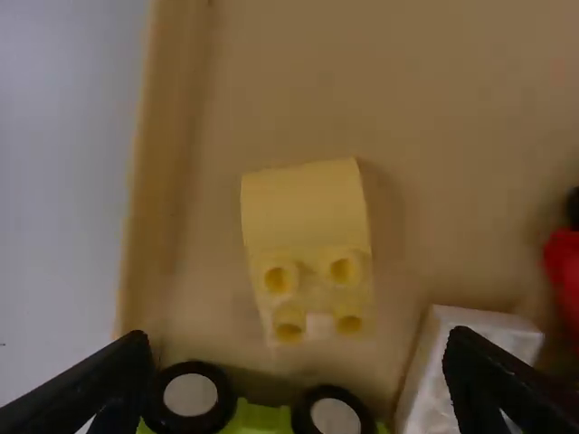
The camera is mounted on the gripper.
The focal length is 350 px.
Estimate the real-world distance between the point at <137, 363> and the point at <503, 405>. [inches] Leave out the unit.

3.2

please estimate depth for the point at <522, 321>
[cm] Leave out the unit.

11.5

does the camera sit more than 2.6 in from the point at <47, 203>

Yes.

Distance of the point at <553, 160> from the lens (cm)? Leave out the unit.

10.5

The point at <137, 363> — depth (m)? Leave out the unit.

0.087

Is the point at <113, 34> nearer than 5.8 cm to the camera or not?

No.

